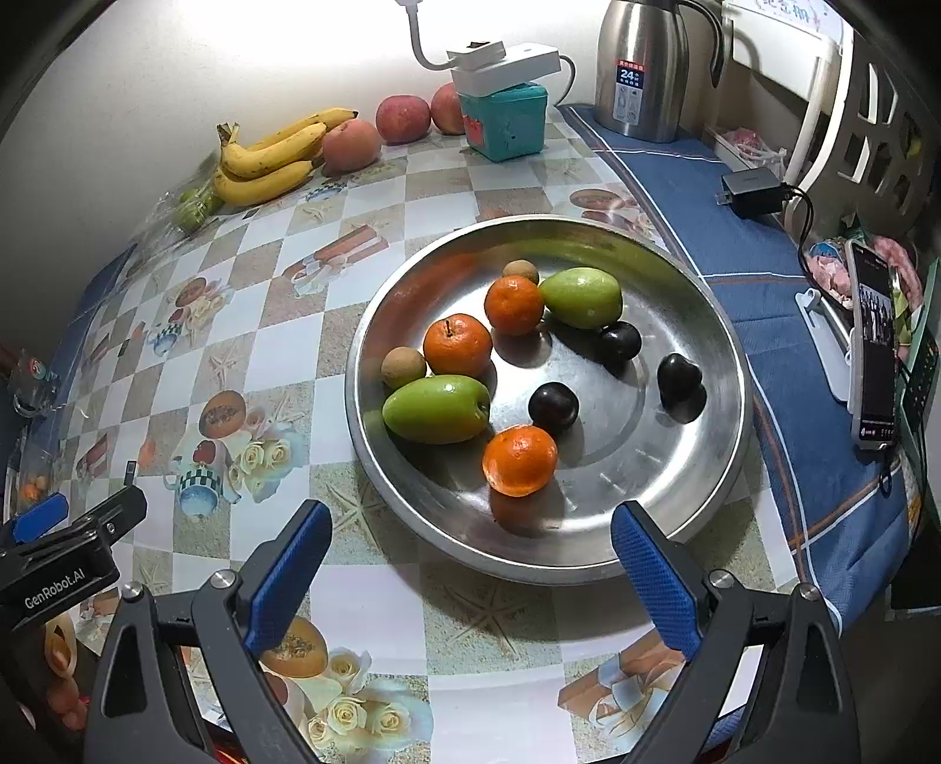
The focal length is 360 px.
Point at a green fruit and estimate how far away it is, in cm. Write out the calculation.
Location: (439, 409)
Opposite edges: (382, 409), (489, 409)
Size in the image = 489 - 382 = 107 px
Actual size ≈ 5.7 cm
Depth = focal length * actual size / size in the image = 360 * 5.7 / 107 = 19.2 cm
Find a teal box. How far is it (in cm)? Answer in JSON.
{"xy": [504, 123], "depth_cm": 28.8}
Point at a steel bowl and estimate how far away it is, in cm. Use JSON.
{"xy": [674, 460], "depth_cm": 18.1}
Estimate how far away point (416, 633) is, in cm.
15.9
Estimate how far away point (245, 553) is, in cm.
18.8
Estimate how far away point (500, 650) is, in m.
0.150
